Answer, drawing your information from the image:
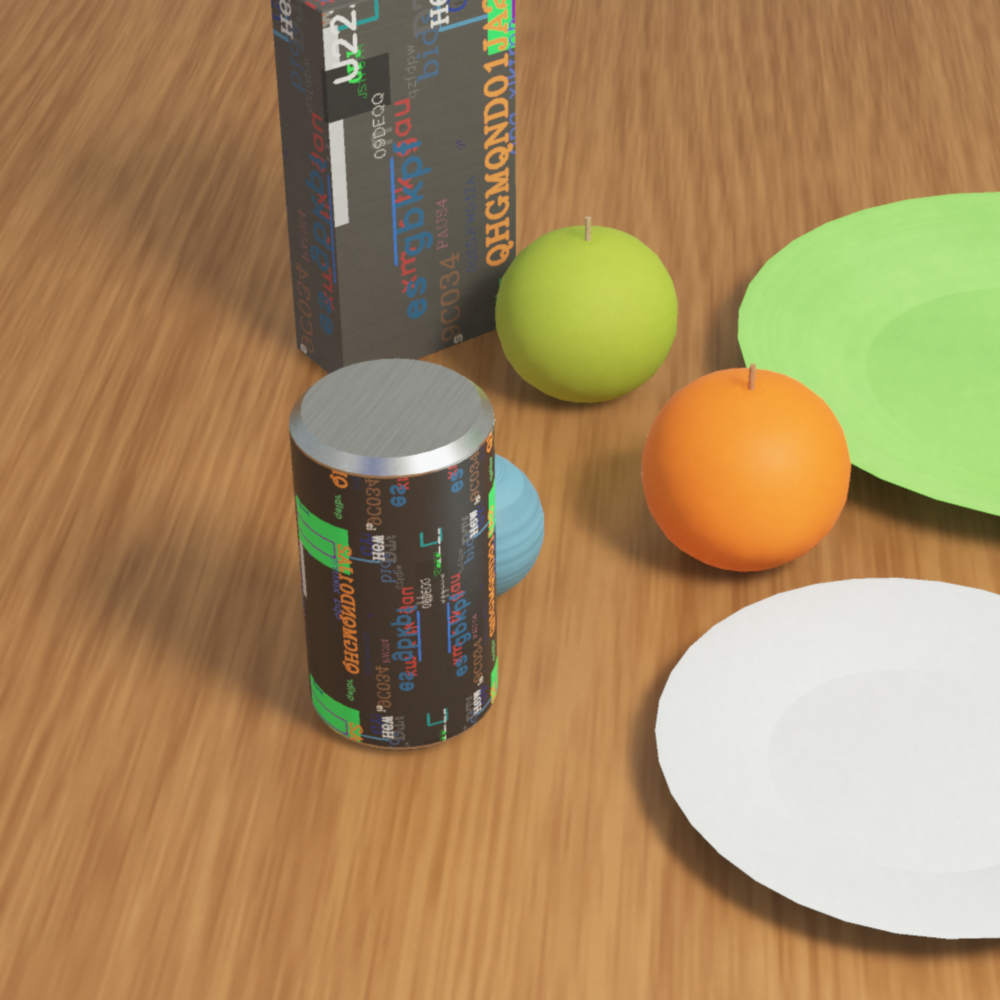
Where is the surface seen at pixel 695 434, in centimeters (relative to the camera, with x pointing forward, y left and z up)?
(76.8, -7.1, 2.4)

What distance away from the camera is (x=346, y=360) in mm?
905

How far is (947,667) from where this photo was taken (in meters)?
0.751

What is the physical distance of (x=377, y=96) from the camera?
0.848m

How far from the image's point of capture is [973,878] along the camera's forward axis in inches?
26.21

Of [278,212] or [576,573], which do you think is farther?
[278,212]

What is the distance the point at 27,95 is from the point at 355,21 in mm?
389

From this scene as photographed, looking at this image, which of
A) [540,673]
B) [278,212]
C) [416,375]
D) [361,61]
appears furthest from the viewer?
[278,212]

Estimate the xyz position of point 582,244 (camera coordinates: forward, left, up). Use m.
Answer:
(0.869, -0.034, 0.105)

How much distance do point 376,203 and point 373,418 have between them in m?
0.223

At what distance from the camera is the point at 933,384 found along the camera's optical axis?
90.4 centimetres

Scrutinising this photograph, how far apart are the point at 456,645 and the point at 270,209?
0.406m

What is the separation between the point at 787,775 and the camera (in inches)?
27.89

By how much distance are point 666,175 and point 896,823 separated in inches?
18.50

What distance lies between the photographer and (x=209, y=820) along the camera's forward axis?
699 millimetres

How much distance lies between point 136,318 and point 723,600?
12.78 inches

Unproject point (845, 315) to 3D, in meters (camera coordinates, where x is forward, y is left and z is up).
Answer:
(0.941, -0.154, 0.082)

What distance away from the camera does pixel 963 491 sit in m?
0.817

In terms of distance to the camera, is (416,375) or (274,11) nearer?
(416,375)

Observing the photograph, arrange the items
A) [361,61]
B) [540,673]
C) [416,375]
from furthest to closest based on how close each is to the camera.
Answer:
[361,61] > [540,673] > [416,375]

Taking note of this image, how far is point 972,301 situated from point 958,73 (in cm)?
25.7

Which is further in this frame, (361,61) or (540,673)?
(361,61)

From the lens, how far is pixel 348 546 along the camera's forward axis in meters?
0.673
